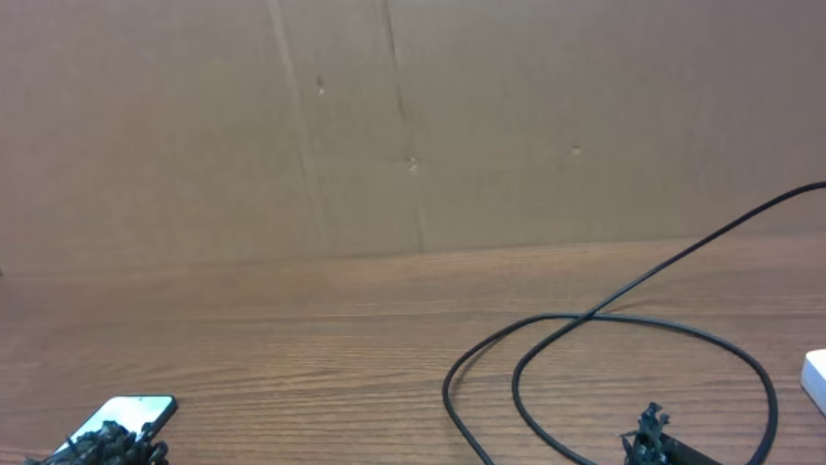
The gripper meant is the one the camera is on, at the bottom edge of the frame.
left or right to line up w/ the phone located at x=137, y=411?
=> left
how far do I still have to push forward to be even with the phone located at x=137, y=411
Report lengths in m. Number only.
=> 0.269
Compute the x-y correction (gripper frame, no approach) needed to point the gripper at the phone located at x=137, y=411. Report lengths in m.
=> 0.225 to the left, 0.220 down
